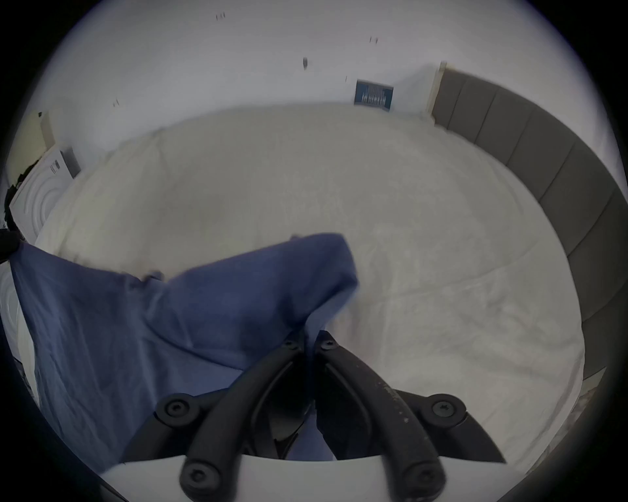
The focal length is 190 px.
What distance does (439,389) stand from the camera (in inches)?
3.91

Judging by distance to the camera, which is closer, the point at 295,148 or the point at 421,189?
the point at 421,189

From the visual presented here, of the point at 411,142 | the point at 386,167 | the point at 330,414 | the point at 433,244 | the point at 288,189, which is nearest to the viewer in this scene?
the point at 330,414

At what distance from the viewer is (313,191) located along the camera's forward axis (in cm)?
21.4

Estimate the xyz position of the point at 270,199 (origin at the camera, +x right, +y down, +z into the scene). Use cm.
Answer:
(-5.0, -5.9, 20.4)

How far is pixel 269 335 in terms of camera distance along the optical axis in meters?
0.121

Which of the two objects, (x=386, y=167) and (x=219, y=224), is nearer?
(x=219, y=224)

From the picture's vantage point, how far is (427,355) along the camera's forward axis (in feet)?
0.382

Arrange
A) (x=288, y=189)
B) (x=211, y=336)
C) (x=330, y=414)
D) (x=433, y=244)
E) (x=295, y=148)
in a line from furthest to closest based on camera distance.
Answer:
(x=295, y=148)
(x=288, y=189)
(x=433, y=244)
(x=211, y=336)
(x=330, y=414)

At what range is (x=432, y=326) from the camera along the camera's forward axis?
0.129 meters

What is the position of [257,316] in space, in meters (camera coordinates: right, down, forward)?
(-0.041, 0.047, 0.125)

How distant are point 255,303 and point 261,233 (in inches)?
2.93

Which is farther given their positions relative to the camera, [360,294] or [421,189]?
[421,189]

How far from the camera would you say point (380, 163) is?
0.266 m

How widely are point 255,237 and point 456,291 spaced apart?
20.6 centimetres

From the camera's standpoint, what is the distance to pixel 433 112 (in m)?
0.555

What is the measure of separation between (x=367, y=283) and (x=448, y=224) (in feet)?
0.481

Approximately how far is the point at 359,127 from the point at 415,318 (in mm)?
436

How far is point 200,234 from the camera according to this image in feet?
0.570

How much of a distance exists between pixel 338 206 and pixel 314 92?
746 millimetres

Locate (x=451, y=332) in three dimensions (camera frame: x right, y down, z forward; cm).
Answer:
(12.2, 7.2, 12.5)

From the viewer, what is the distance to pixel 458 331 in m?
0.125
